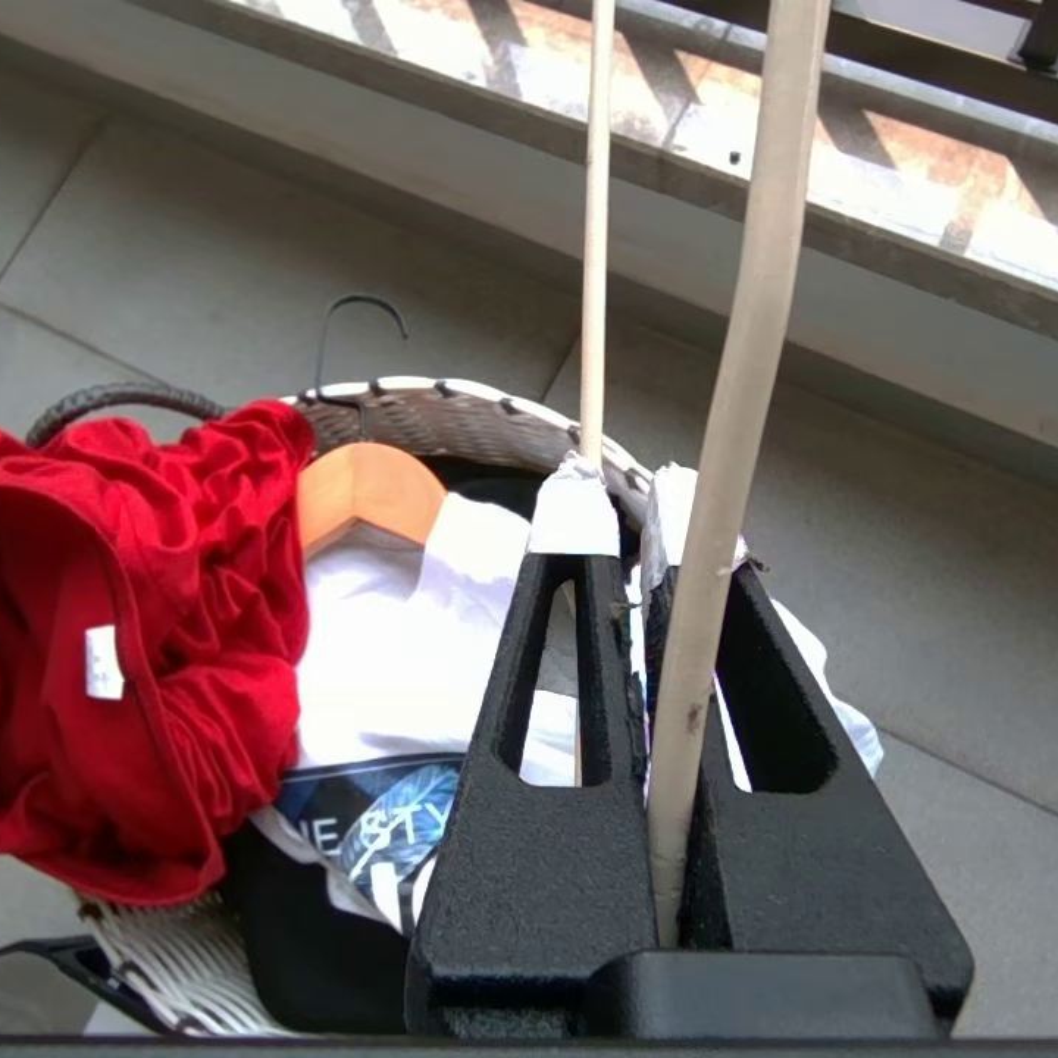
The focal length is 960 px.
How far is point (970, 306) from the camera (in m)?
0.561
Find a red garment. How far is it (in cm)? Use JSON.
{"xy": [127, 534], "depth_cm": 39.8}
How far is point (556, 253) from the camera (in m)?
0.802
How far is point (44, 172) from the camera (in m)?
1.001
